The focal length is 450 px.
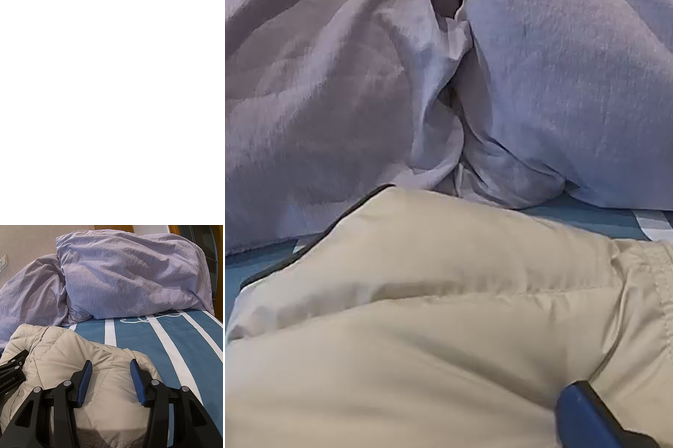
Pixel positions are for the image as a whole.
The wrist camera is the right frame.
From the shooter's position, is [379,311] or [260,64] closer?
[379,311]

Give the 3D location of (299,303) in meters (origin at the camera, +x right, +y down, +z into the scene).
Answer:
(-0.041, 0.022, 0.119)

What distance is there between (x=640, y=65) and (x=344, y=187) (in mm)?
225

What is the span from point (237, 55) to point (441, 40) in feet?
0.46

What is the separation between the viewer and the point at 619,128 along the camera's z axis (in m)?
0.29

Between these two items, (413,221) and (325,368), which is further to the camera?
(413,221)

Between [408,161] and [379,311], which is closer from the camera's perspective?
[379,311]

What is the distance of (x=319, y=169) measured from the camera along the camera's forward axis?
30.6cm

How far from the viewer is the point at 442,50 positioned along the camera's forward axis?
0.30 meters

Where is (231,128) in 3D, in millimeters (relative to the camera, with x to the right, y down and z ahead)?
(-142, -67, 274)

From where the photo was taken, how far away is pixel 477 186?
1.139 feet

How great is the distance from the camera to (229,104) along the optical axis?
271 millimetres

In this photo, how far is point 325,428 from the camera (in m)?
0.09

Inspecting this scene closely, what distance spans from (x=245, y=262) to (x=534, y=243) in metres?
0.26

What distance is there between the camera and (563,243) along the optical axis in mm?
136

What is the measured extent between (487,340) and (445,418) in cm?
2.3

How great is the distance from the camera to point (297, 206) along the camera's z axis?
314 millimetres

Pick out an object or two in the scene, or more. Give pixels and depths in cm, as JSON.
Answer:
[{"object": "beige quilted puffer jacket", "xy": [420, 383], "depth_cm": 10.2}]
